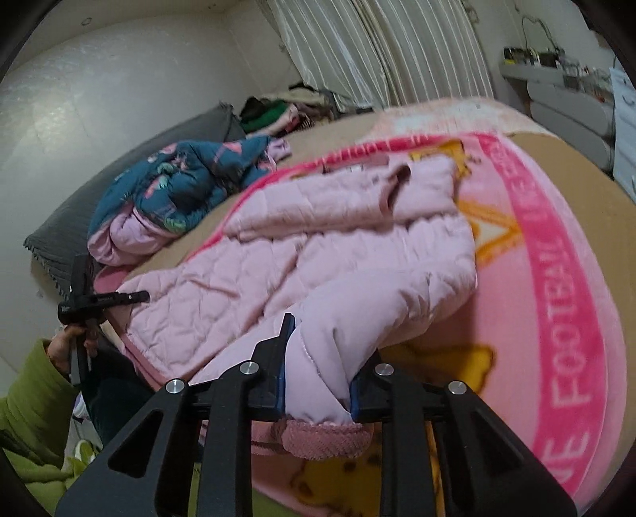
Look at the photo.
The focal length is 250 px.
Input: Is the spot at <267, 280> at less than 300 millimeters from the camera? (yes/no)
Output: no
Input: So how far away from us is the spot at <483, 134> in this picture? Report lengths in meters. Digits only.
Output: 0.507
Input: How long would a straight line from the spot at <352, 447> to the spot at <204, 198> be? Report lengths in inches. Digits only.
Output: 46.2
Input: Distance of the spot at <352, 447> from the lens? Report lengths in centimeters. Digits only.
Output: 6.5
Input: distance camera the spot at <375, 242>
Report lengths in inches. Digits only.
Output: 13.8
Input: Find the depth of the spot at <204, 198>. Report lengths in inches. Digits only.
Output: 41.0
